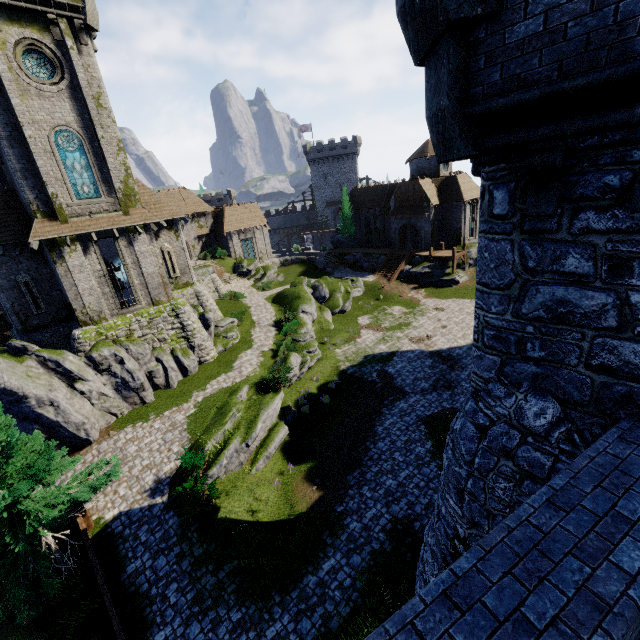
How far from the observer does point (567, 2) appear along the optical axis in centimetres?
304

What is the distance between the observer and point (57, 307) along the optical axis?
21734mm

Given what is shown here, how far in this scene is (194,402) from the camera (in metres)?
20.4

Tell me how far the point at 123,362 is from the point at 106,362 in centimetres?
94

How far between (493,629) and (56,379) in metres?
23.2

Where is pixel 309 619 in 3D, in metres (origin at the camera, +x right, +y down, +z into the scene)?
(-0.37, 10.53, 11.25)

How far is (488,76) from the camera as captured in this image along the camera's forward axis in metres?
3.66

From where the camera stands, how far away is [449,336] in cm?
2852

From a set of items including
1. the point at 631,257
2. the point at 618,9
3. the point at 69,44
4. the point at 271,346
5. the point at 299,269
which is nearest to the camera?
the point at 618,9

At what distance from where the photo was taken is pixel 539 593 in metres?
2.62

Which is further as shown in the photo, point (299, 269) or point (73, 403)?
point (299, 269)

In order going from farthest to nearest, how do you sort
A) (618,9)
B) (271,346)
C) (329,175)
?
(329,175) > (271,346) > (618,9)

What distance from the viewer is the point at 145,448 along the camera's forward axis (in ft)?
57.3

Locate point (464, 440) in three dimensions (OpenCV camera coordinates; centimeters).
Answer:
(259, 216, 573)

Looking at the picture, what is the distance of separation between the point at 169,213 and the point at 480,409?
26.6 m

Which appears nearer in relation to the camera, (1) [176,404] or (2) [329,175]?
(1) [176,404]

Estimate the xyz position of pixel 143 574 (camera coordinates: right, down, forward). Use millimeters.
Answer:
(-7015, 10115, 12719)

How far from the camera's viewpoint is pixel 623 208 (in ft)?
11.8

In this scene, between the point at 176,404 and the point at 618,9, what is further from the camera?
the point at 176,404

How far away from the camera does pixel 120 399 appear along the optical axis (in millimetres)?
20078

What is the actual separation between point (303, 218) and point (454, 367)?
5677 centimetres

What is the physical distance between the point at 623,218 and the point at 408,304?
33733 mm

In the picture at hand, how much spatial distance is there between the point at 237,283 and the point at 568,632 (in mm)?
41232
